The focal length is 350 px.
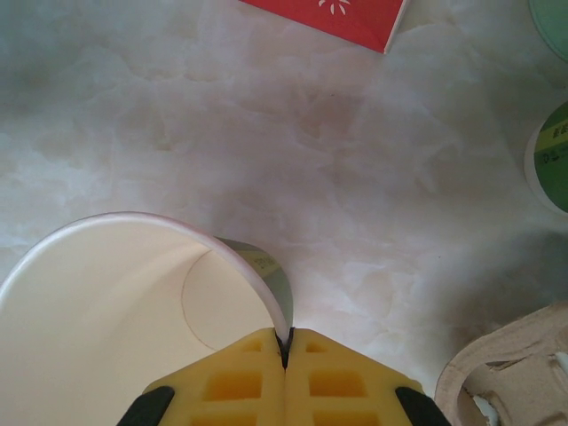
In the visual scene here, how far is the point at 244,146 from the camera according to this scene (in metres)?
0.201

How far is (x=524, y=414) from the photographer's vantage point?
0.181m

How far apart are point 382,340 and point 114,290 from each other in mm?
139

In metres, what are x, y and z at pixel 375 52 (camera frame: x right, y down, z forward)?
(0.052, -0.092, 0.196)

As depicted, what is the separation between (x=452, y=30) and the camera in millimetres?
192

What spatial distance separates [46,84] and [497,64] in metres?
0.264

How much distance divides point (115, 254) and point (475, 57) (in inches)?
8.07

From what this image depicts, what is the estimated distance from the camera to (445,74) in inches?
7.57

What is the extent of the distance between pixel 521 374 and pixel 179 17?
0.905ft

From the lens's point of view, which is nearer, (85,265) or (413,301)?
(85,265)

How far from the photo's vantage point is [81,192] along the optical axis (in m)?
0.208

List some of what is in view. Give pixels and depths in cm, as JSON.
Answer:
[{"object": "thin cup wall", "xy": [256, 275], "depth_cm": 8.4}]

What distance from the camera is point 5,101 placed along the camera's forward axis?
21.4cm

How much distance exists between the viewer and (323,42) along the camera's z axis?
0.650 feet

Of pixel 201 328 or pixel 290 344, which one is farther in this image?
pixel 201 328

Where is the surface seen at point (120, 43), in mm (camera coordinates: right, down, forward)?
(-99, -104, 208)

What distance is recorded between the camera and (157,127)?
205 millimetres

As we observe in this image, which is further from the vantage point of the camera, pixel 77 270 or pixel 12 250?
pixel 12 250
